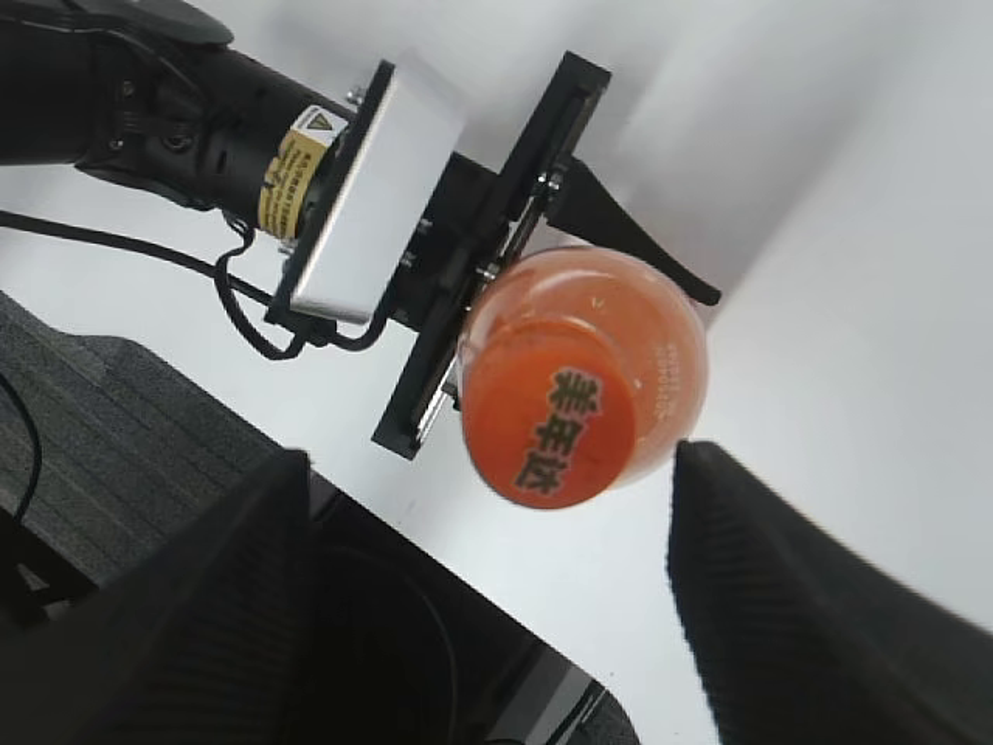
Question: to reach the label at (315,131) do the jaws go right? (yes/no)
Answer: No.

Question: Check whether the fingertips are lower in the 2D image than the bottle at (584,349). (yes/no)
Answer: Yes.

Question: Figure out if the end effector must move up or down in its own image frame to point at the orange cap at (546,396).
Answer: Up.

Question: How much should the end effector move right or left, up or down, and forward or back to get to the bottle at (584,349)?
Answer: Right by 1.6cm, then up by 2.0cm, then forward by 1.5cm.

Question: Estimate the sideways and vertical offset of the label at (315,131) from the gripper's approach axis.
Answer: Left by 5.8cm, then up by 3.1cm.

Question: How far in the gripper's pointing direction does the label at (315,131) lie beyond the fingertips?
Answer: Approximately 17.3cm.

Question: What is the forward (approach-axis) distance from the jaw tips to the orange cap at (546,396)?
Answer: Approximately 1.1cm.

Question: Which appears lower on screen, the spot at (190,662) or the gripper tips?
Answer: The spot at (190,662).

